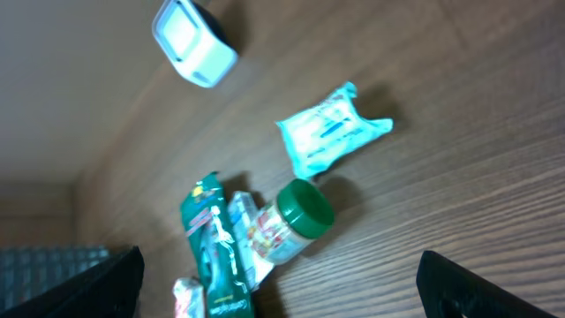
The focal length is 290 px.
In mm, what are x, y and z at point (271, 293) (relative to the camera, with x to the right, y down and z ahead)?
(-11, 181, 380)

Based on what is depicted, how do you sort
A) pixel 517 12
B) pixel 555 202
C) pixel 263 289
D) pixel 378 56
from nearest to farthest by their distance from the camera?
pixel 555 202 → pixel 517 12 → pixel 378 56 → pixel 263 289

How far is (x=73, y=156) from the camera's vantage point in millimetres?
843

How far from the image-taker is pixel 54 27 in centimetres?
50.1

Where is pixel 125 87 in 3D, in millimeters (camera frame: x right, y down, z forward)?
(-367, -167, 678)

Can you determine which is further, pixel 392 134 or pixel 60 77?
pixel 60 77

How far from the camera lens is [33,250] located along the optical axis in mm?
524

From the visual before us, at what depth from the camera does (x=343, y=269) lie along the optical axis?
1.051 ft

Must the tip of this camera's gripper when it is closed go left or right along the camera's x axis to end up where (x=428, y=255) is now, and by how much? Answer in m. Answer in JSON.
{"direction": "right", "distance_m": 0.047}

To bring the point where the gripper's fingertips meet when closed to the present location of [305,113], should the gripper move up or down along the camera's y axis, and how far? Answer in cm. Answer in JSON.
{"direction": "up", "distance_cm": 8.5}

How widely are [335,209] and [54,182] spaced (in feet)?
3.288

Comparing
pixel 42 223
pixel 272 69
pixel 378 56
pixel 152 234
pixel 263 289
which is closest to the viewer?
pixel 378 56

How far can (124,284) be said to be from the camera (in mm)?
84

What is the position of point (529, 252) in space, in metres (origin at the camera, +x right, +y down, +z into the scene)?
(0.198, 0.075, 0.225)

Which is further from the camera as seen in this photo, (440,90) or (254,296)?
(254,296)

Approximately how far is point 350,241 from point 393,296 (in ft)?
0.220

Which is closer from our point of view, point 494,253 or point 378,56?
point 494,253

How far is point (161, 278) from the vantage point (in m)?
0.548

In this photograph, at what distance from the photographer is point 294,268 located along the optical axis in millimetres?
361

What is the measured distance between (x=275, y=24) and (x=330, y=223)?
0.304 meters

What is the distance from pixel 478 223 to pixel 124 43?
2.142ft

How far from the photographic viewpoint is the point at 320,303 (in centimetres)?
33.3

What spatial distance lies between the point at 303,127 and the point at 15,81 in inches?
24.31

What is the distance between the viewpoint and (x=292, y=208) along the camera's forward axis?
28.9 cm

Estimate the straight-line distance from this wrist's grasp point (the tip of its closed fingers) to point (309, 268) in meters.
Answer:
0.275

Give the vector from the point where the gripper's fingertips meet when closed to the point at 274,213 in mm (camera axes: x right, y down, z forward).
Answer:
(-6, 23, 206)

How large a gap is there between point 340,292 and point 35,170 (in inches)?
37.66
